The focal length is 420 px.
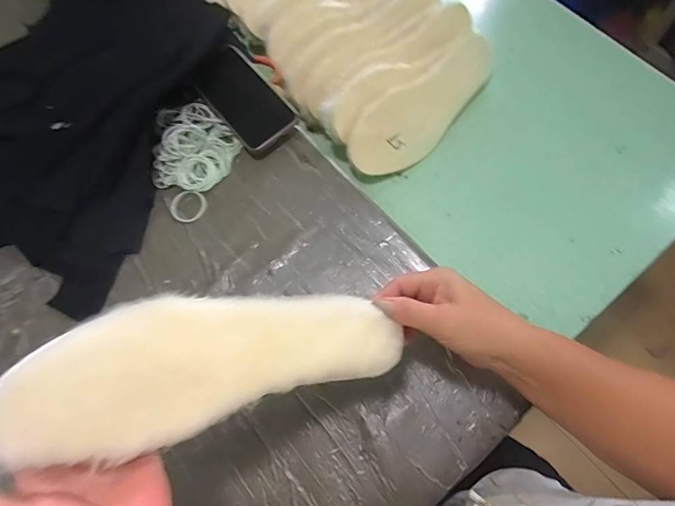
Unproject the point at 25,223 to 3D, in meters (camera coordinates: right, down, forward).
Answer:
(-0.363, -0.034, 0.516)

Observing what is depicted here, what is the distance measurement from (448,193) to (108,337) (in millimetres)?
420

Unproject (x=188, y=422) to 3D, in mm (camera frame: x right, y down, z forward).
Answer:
(-98, 112, 285)

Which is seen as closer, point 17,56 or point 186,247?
point 186,247

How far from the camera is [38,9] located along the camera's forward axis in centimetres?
66.8

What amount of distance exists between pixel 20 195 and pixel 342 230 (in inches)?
15.19

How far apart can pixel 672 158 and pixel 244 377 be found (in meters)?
0.608

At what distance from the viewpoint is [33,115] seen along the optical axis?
1.813 ft

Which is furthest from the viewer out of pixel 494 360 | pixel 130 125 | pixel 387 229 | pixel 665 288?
pixel 665 288

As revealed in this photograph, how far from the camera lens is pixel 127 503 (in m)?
0.269

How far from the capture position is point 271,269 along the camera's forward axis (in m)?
0.482

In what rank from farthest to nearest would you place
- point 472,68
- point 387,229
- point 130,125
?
point 472,68 → point 130,125 → point 387,229

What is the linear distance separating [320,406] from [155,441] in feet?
0.588

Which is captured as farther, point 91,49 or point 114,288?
point 91,49

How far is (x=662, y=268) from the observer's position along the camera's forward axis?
3.824ft

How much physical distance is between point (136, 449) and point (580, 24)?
79.5cm

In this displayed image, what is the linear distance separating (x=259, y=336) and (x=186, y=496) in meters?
0.215

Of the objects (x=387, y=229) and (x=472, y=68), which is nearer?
(x=387, y=229)

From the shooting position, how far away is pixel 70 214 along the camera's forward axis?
1.669 feet

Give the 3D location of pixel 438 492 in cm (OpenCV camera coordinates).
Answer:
(9.4, 22.1, 38.1)

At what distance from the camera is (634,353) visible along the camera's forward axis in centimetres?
114.2

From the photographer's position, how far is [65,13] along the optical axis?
1.980 feet

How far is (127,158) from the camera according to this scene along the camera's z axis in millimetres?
527
